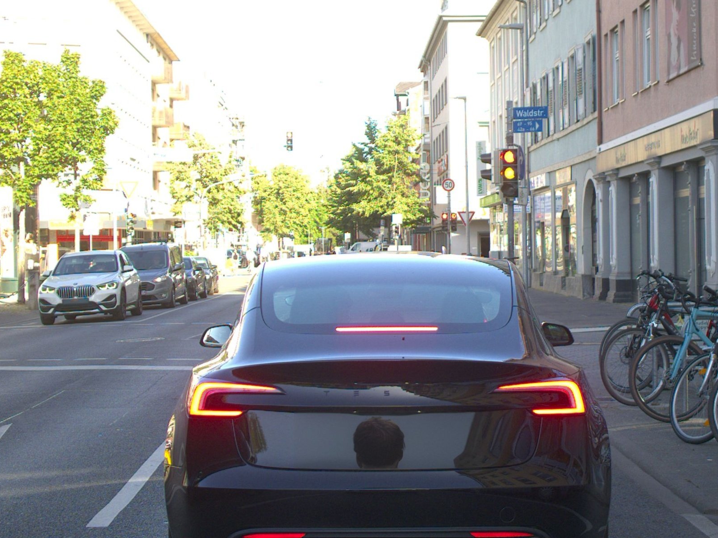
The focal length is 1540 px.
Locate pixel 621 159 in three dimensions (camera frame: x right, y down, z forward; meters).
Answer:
(6.52, -2.69, 38.10)

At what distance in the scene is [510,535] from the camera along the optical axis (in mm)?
5689

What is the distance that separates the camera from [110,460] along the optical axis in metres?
10.8

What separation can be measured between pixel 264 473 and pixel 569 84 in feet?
142

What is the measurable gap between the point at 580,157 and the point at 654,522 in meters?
38.1

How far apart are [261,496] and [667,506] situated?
394 cm

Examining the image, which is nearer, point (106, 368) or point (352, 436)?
point (352, 436)

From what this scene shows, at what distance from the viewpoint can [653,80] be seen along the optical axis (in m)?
34.7

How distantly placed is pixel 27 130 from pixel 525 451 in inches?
1614

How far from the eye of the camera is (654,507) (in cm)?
879

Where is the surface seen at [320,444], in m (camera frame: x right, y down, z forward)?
(-0.14, 0.64, 5.65)

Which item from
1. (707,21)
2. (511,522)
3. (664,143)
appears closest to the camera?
(511,522)

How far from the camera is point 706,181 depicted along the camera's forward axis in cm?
2999

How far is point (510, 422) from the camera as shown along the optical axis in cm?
569

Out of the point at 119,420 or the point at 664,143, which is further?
the point at 664,143

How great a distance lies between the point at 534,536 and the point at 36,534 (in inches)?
133

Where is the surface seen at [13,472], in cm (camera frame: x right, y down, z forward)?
(-233, 136, 1039)

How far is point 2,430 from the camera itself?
1282 cm

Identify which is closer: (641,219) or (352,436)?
(352,436)

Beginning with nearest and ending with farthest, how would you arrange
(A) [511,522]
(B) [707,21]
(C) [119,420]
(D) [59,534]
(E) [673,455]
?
(A) [511,522]
(D) [59,534]
(E) [673,455]
(C) [119,420]
(B) [707,21]

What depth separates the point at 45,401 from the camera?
1520cm

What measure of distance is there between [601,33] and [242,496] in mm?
37255

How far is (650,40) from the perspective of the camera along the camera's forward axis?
3489cm
